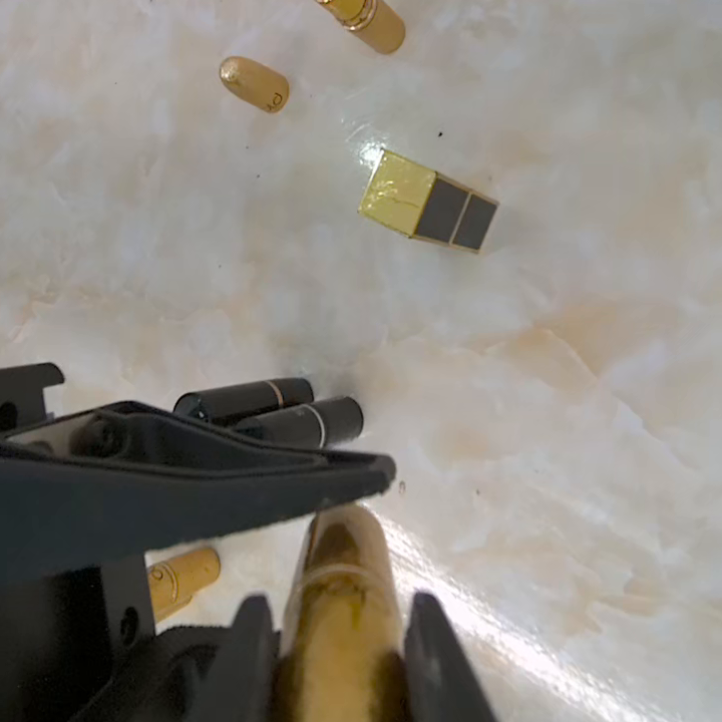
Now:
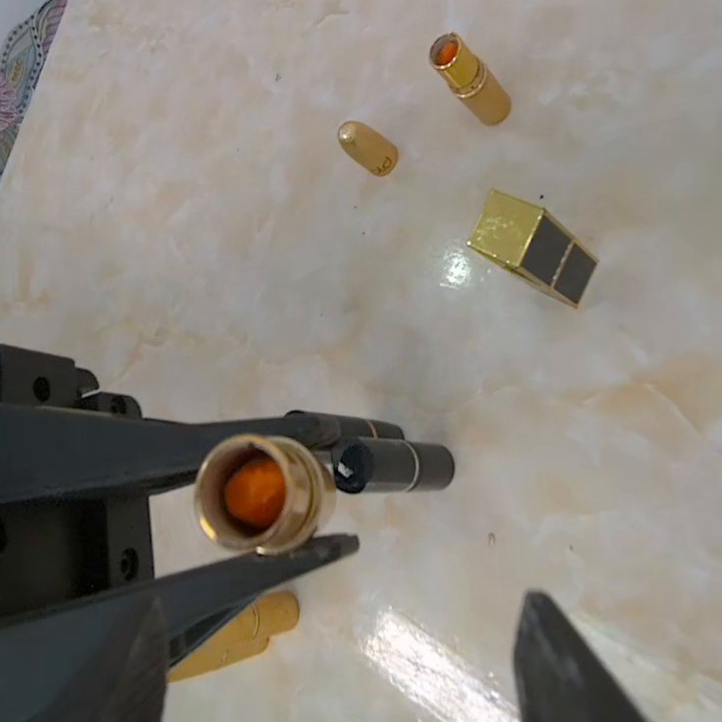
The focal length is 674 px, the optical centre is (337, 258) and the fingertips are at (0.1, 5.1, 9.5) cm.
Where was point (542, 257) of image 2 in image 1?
[437, 218]
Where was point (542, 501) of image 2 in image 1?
[448, 449]
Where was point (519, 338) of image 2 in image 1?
[422, 286]
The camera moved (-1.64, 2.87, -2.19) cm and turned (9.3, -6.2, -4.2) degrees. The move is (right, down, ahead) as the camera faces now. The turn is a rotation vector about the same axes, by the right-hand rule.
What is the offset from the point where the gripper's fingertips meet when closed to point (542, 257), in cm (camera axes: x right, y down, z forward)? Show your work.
Same point in image 1: (437, 218)
Lens distortion: small
Without the rotation = (437, 218) rotated by (-9.3, 6.2, 4.2) degrees = (512, 338)
Parallax in y = 338 - 257 = 81 px
Pixels from centre = 338 - 258 = 80 px
Depth = (focal length * move down - pixels from centre * move ahead) / parallax = (674 * 2.87 - 80 * (-2.19)) / 81 = (1934.38 - (-175.2)) / 81 = 2109.58 / 81 = 26.0 cm
Right of the camera = (x - centre x) * depth / focal length = (542 - 337) * 26.0 / 674 = 7.9 cm
Down from the camera = (y - centre y) * depth / focal length = (257 - 258) * 26.0 / 674 = 0.0 cm
From the fingertips = (right, down, depth) - fingertips = (7.9, 0.0, 26.0) - (0.1, 5.1, 9.5) = (7.8, -5.1, 16.5) cm
Between the fingers? no
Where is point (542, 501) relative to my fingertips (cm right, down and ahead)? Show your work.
Same point in image 1: (448, 449)
Lens distortion: small
Without the rotation = (448, 449) rotated by (-9.3, 6.2, 4.2) degrees = (514, 592)
Parallax in y = 592 - 501 = 91 px
Pixels from centre = 592 - 258 = 334 px
Depth = (focal length * move down - pixels from centre * move ahead) / parallax = (674 * 2.87 - 334 * (-2.19)) / 91 = (1934.38 - (-731.46)) / 91 = 2665.84 / 91 = 29.3 cm
Right of the camera ~ 8.9 cm
Down from the camera ~ 9.9 cm
From the fingertips = (right, down, depth) - fingertips = (8.9, 9.9, 29.3) - (0.1, 5.1, 9.5) = (8.8, 4.8, 19.8) cm
Between the fingers? no
